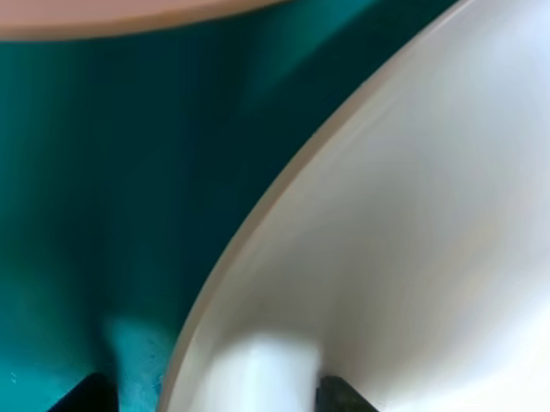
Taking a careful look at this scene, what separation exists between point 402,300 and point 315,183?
0.029 m

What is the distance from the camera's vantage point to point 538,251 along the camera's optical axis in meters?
0.098

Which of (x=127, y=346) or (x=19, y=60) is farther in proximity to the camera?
(x=127, y=346)

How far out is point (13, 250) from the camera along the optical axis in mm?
82

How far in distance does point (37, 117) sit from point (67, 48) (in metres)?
0.012

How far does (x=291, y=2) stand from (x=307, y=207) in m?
0.032

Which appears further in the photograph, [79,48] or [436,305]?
[436,305]

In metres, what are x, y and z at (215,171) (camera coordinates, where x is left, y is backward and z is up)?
(0.010, -0.082, 0.006)

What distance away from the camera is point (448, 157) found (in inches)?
3.45

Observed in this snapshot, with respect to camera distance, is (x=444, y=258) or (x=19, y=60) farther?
(x=444, y=258)

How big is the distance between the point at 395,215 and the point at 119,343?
55 mm

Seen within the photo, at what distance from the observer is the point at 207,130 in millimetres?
80

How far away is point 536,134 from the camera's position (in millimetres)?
89

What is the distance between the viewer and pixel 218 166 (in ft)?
0.270

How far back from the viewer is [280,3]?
0.075m

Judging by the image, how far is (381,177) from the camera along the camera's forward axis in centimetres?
8.7

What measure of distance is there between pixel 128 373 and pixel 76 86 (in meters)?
0.054

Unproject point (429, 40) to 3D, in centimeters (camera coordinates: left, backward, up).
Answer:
(-2.3, -8.0, 2.5)

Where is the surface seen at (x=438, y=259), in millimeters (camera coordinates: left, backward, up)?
(-29, -95, -10)

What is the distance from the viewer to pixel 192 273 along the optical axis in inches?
3.46

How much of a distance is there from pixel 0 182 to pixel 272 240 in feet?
0.149
